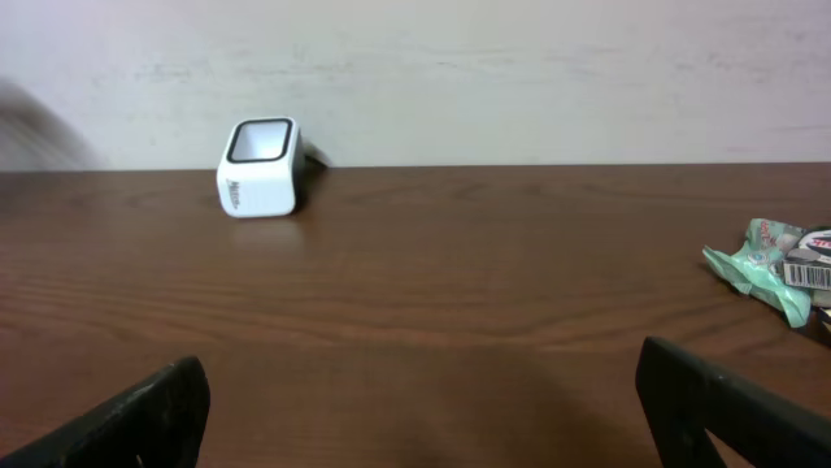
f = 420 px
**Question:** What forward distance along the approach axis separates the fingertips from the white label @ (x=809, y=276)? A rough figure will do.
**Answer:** about 8 in

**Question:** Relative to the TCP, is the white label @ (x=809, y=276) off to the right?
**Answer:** yes

